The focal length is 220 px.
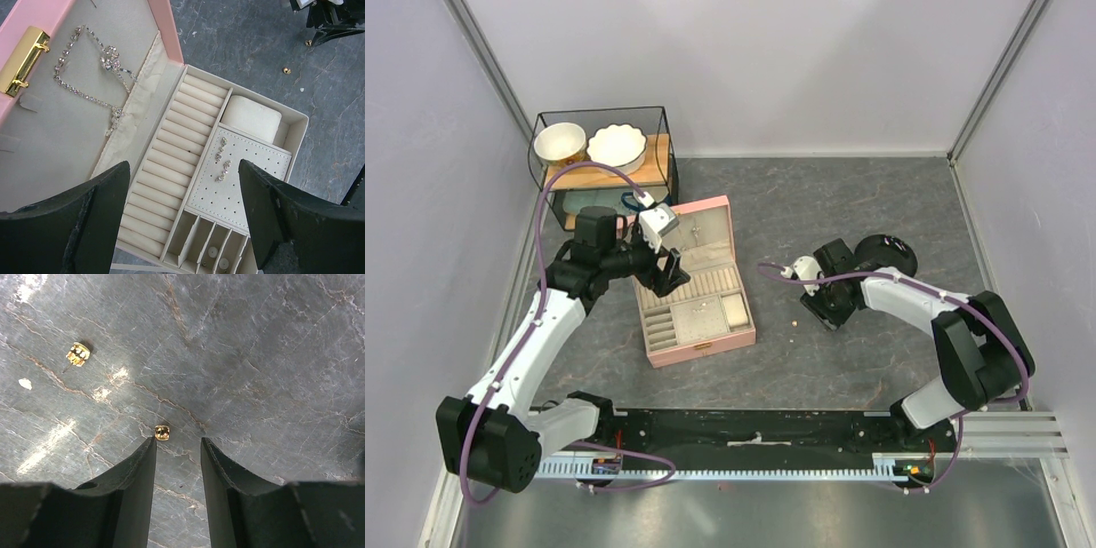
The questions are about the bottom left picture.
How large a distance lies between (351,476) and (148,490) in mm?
177

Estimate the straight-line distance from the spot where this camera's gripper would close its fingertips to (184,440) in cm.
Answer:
0.9

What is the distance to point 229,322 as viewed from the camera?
0.383 ft

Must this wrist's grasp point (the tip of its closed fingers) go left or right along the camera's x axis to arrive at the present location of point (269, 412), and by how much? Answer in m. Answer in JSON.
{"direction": "right", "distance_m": 0.061}

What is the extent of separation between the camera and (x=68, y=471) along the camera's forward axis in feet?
0.55

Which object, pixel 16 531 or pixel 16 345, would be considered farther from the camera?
pixel 16 345

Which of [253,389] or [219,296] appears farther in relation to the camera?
[253,389]

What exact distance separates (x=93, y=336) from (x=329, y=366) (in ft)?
0.45

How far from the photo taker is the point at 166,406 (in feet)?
0.46

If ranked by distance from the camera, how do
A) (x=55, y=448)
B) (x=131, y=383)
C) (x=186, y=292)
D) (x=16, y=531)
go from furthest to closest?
(x=55, y=448)
(x=131, y=383)
(x=186, y=292)
(x=16, y=531)

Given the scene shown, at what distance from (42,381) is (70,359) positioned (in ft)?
0.09

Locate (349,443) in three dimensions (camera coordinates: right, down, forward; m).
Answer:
(0.127, 0.024, 0.167)

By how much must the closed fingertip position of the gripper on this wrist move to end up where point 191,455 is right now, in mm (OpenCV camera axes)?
(10, 11, 16)

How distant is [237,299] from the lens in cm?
11.1

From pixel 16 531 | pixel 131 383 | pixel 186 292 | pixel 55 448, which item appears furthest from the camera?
pixel 55 448

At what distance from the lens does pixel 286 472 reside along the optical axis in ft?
0.59

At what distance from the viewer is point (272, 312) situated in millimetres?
115

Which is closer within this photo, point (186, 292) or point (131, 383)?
point (186, 292)

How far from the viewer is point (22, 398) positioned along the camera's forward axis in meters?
0.13

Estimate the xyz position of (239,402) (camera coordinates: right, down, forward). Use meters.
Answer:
(0.037, -0.006, 0.143)

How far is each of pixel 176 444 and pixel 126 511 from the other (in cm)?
9.2

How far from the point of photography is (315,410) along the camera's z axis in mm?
149

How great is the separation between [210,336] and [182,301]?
0.02 meters

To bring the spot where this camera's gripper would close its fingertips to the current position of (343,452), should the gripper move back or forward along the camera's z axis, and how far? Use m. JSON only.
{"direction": "forward", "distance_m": 0.022}

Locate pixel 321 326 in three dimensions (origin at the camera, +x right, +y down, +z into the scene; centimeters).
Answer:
(7.6, -4.6, 12.0)

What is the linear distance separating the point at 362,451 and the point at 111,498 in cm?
19.7

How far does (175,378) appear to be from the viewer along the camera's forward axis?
0.433 feet
